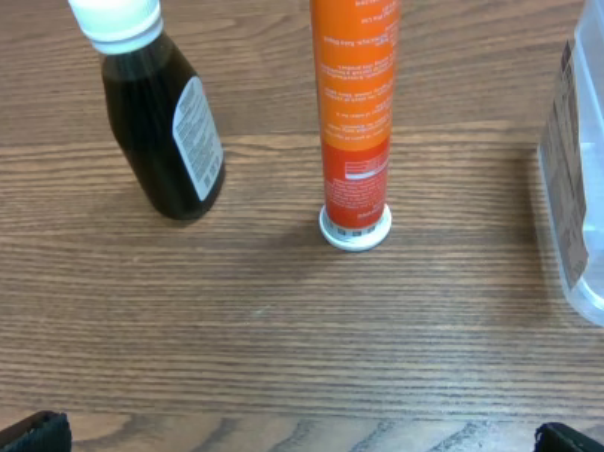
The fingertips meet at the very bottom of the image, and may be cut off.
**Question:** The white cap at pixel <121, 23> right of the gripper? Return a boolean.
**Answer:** false

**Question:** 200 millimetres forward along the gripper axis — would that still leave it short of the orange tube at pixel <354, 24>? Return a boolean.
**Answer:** false

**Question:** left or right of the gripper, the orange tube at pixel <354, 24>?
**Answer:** right

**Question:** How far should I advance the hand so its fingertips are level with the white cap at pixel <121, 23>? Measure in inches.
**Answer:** 4.6

